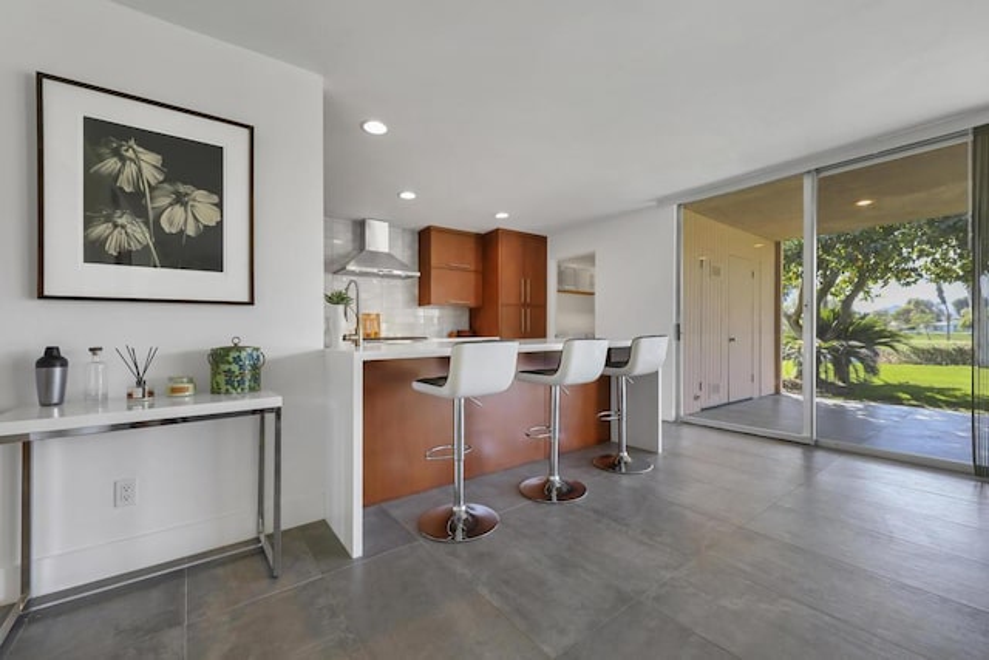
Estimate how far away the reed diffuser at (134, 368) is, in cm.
167.4
